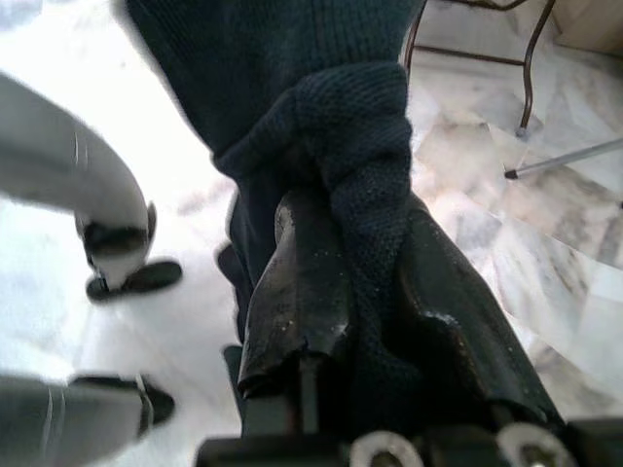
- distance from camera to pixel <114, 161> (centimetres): 39.3
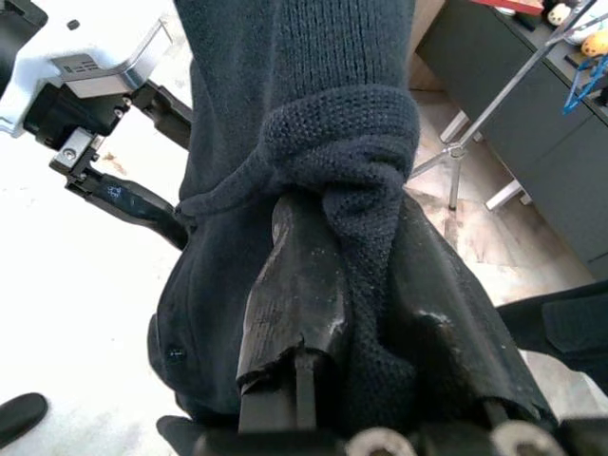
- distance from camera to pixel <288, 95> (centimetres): 7.1
